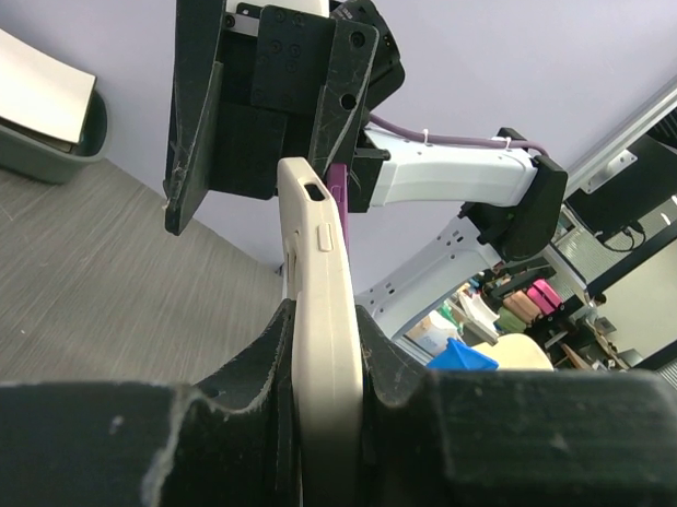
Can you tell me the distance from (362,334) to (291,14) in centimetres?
18.2

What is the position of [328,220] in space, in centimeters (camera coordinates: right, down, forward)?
(-0.3, -1.0, 13.0)

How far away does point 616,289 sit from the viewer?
4782 millimetres

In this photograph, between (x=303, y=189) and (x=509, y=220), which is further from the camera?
(x=509, y=220)

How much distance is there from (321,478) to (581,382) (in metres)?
0.067

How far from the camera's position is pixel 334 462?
0.284ft

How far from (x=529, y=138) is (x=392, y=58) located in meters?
0.572

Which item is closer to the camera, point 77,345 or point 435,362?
point 77,345

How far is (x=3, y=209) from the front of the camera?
48.1cm

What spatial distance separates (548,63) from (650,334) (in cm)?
471.5

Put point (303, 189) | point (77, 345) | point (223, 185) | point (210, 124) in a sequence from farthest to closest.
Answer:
point (77, 345) > point (223, 185) > point (210, 124) > point (303, 189)

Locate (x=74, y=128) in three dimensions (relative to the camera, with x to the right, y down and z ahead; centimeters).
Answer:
(-35.4, -16.8, 57.1)

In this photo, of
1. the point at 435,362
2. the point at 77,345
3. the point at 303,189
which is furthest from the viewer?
the point at 435,362

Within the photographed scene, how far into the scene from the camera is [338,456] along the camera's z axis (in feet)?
0.284

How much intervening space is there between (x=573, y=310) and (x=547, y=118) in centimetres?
443.8

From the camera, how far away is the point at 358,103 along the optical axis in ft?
0.700

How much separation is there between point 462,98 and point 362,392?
2.479 feet

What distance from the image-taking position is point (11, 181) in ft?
1.691

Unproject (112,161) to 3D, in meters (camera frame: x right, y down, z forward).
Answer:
(-0.401, -0.164, 0.754)

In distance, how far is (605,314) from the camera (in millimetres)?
4717

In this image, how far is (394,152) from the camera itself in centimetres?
36.7

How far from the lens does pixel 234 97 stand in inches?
9.07

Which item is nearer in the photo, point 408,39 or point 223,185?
point 223,185
